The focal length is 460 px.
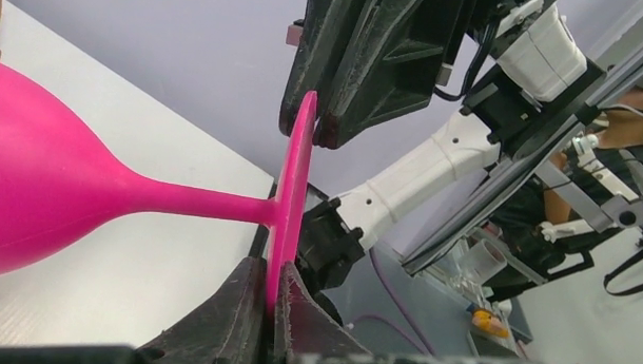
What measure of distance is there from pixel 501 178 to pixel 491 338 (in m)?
0.322

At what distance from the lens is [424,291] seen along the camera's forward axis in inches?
34.74

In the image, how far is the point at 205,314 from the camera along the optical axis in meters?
0.093

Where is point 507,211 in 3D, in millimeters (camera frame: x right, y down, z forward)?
(594, 98, 1511)

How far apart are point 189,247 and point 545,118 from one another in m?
0.440

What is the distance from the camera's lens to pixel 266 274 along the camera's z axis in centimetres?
12.5

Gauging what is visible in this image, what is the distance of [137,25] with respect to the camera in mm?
752

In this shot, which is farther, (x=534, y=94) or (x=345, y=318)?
(x=345, y=318)

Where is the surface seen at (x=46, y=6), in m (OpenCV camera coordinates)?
(-0.459, -0.292, 0.745)

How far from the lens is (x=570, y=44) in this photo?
43.6cm

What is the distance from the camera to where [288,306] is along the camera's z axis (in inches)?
3.90

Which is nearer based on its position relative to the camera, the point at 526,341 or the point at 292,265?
the point at 292,265

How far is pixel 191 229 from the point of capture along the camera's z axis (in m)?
0.599

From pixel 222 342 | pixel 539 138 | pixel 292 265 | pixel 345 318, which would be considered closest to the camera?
pixel 222 342

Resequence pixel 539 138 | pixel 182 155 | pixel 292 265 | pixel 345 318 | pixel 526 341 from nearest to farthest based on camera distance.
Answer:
1. pixel 292 265
2. pixel 539 138
3. pixel 345 318
4. pixel 182 155
5. pixel 526 341

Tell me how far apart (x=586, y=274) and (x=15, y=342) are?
3077 mm

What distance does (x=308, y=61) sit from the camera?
156mm

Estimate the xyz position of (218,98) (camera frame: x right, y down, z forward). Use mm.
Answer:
(-182, -145, 803)

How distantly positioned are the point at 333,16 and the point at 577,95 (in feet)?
1.380

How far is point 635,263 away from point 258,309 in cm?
301.5

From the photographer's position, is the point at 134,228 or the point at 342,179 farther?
the point at 342,179

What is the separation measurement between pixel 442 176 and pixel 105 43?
60.2cm

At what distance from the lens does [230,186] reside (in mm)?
729
